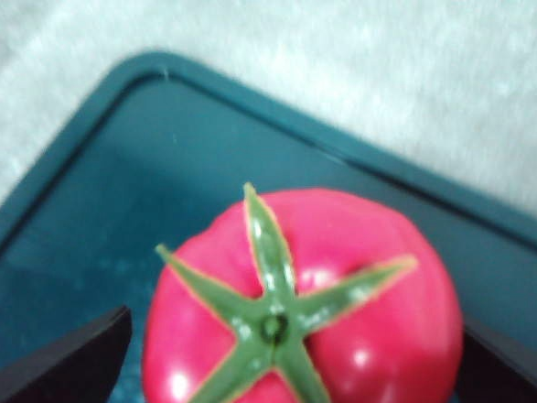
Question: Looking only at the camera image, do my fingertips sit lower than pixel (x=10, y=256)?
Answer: Yes

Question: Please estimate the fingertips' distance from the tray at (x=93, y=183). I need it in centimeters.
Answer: Around 10.2 cm

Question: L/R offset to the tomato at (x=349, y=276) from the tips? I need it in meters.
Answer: Right 0.012 m

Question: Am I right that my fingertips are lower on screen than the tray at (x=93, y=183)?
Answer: Yes

